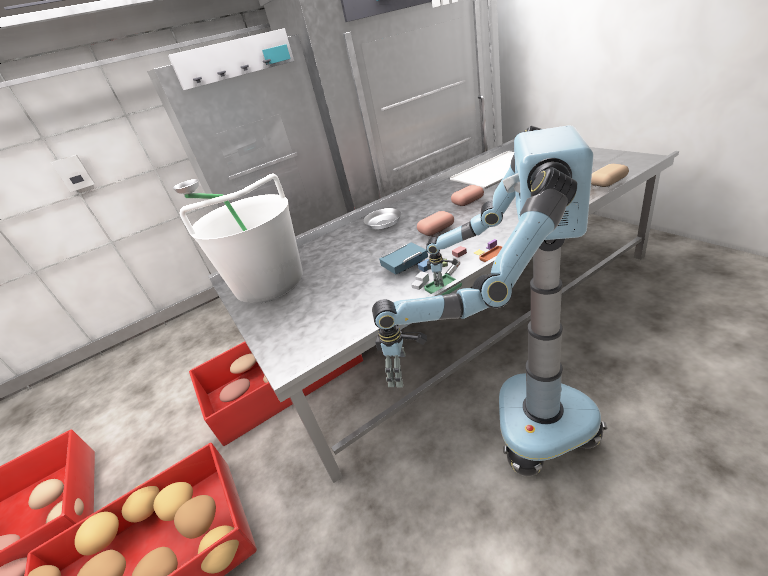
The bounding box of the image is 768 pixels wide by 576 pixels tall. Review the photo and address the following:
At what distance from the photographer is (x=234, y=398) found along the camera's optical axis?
2673mm

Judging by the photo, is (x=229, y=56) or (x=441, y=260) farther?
(x=229, y=56)

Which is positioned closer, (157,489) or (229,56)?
(157,489)

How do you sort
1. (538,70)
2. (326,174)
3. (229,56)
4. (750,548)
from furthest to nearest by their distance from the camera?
(538,70) → (326,174) → (229,56) → (750,548)

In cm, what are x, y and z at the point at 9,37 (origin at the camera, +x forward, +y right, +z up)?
(273.5, -259.6, 173.6)

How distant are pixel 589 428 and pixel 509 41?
3.782 meters

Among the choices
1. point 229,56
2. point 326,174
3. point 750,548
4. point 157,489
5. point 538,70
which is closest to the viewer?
point 750,548

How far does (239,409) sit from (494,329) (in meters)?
1.872

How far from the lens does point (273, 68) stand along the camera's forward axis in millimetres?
2806

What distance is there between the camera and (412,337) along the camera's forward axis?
1148 mm

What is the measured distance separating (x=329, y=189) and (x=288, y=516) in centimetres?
243.1

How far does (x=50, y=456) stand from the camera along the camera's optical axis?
261.8cm

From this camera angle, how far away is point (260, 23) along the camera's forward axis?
11.500 feet

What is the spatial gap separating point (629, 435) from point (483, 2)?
11.321ft

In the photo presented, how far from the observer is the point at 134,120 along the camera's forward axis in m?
3.279

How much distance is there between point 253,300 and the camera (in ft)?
7.587

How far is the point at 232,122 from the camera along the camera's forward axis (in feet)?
9.164

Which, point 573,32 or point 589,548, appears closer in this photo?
point 589,548

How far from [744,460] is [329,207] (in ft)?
10.173

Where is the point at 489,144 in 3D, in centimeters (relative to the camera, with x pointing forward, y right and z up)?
(396.2, 105.9, 144.1)

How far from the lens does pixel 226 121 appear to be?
2.770 metres

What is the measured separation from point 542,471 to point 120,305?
3.813m

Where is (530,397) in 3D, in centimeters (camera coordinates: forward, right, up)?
(194.3, 72.1, -53.9)
